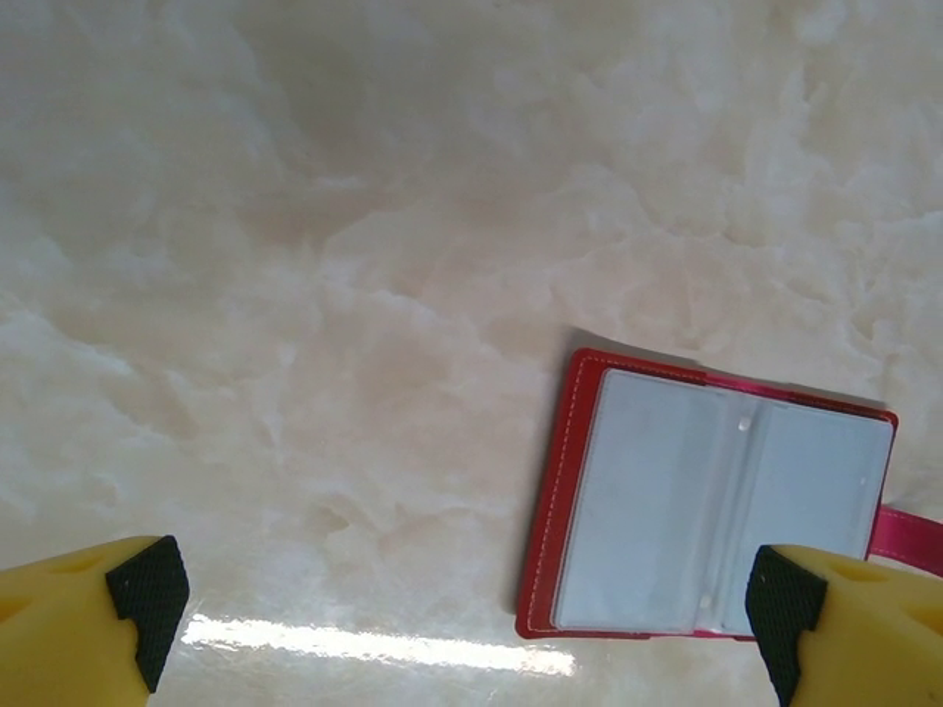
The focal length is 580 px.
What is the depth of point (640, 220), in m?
0.209
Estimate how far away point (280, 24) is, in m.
0.171
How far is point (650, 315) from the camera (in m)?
0.213
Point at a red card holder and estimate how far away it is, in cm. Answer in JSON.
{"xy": [682, 470], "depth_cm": 21.3}
